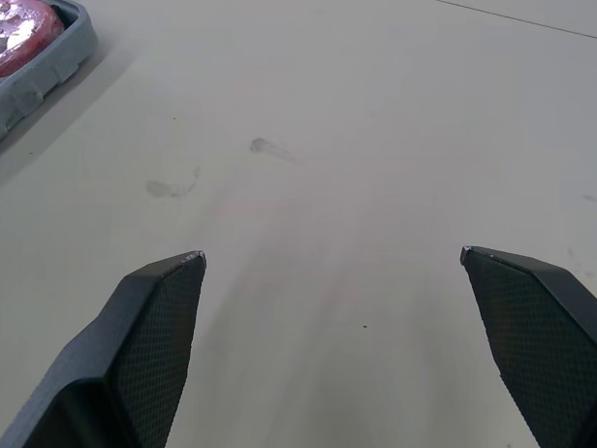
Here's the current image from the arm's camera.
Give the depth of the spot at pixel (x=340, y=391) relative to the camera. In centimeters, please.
13
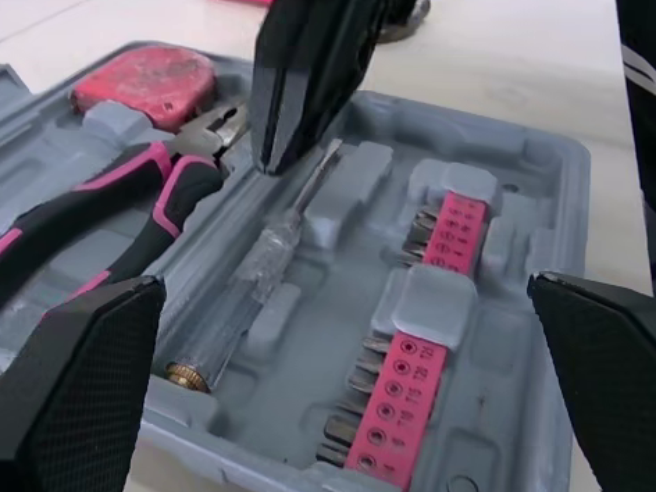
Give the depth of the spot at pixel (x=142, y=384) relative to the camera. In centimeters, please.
9
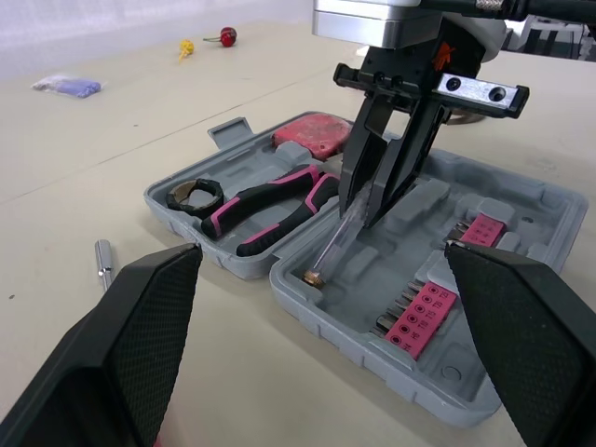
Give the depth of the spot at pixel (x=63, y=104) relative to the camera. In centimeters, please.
49
